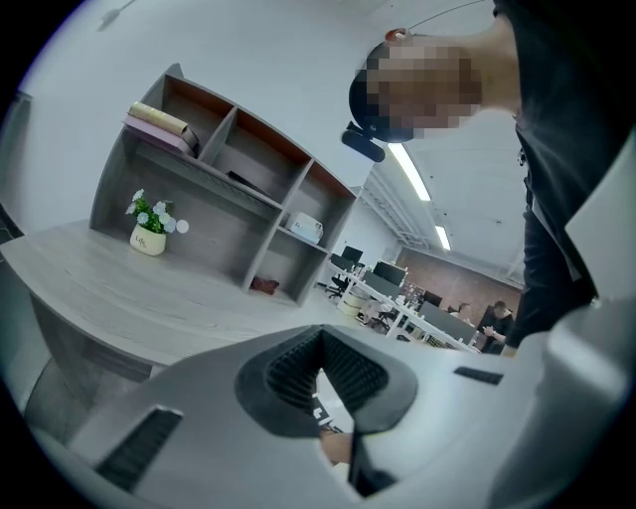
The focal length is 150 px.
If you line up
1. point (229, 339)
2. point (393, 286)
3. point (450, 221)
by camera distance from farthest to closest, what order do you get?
point (450, 221) → point (393, 286) → point (229, 339)

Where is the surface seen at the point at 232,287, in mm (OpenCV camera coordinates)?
(-310, 118, 487)

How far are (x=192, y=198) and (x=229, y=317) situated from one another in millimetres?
432

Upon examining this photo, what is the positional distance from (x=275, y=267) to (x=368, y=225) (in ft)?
13.009

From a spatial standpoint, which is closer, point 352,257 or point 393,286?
point 393,286

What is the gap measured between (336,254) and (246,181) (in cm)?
331.9

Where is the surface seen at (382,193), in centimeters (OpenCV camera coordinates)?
(141.7, -138.1, 306.6)

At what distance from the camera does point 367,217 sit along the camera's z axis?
4.069m

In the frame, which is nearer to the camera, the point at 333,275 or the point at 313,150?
the point at 313,150

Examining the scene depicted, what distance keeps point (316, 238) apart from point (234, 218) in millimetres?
332

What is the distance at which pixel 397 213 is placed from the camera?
365.5 cm

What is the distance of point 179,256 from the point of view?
0.443 meters

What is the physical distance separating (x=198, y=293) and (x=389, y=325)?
3.401 m

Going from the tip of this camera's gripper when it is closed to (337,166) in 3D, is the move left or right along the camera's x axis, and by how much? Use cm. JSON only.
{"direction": "right", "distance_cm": 8.1}

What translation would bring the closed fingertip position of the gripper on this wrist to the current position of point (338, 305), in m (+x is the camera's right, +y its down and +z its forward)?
(0.396, 0.994, 2.866)

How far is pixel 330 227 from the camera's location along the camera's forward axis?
681 millimetres

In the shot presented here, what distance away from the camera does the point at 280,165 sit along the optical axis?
1.752ft

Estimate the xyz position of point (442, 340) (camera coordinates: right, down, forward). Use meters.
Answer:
(1.528, 1.058, 1.383)

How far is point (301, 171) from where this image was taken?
0.493m

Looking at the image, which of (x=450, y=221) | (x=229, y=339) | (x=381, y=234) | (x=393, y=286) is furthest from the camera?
(x=381, y=234)

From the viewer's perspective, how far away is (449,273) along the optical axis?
365.9 centimetres

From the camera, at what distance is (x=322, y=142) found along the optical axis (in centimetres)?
57.6

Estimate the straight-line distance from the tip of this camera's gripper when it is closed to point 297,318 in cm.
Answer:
46.3

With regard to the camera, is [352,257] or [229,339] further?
[352,257]

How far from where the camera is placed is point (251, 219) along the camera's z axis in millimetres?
549

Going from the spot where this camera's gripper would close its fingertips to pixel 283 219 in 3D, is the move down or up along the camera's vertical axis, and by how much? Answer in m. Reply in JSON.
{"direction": "up", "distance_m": 0.201}

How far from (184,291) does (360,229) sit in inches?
162.77
